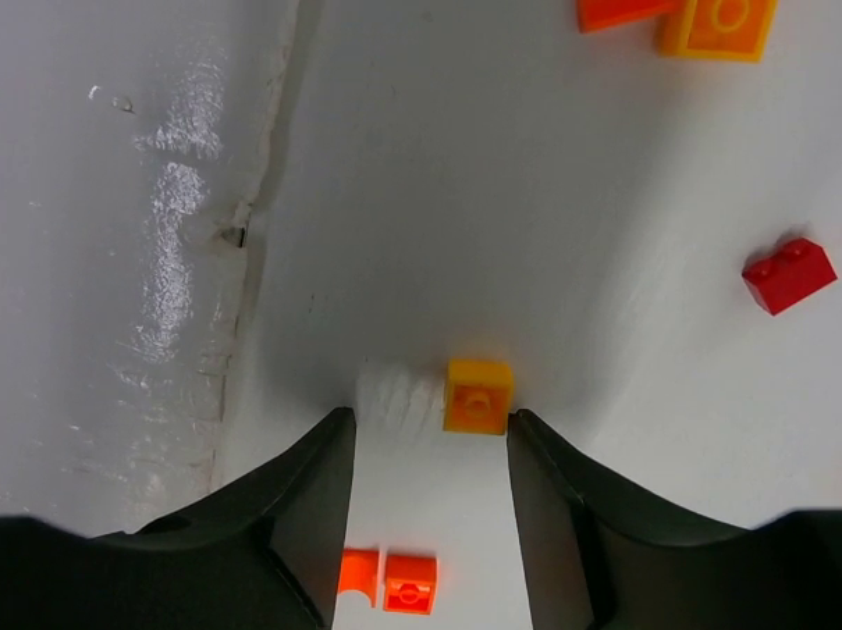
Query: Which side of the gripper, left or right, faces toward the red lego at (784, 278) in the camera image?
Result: right
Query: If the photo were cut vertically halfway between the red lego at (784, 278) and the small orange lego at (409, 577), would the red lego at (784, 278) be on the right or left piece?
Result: right
